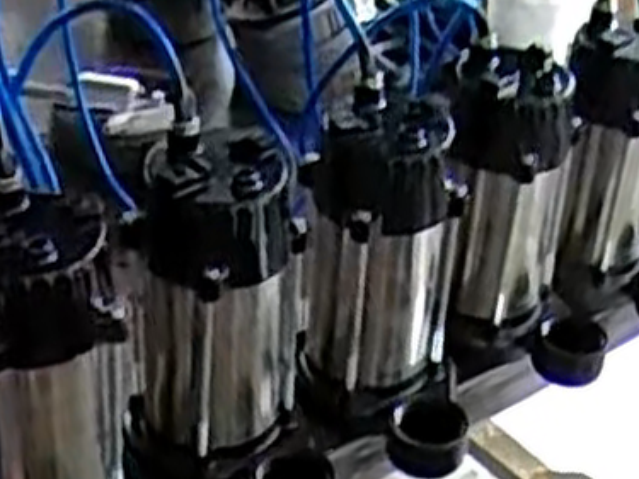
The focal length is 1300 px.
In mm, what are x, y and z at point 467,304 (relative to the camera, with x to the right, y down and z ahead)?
(115, 50, 999)

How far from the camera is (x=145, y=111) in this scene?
3.992 ft

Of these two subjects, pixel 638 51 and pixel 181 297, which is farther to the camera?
pixel 638 51

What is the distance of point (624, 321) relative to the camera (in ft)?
3.595

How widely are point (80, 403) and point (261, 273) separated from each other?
13.0 cm

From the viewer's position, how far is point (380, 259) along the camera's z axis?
869mm

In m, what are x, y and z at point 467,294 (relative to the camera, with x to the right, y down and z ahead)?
(0.114, 0.042, 0.994)

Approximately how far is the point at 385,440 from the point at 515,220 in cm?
18.7

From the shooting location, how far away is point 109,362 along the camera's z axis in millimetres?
754

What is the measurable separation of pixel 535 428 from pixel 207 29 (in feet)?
2.712

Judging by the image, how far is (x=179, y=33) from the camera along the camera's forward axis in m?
1.461

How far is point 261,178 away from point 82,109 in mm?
466

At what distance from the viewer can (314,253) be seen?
905 mm

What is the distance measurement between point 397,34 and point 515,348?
51.1cm

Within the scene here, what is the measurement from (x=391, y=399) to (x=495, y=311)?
0.127 m

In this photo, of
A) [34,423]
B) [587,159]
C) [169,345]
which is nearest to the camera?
[34,423]

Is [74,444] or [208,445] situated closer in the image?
[74,444]

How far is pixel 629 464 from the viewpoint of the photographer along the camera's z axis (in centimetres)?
195.2

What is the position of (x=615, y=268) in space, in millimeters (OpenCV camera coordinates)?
(247, 24, 1066)

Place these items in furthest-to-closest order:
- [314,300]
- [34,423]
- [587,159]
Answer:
[587,159] → [314,300] → [34,423]

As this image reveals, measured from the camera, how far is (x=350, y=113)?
867mm

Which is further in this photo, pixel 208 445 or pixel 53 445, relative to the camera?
pixel 208 445

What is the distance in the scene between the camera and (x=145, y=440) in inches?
35.37
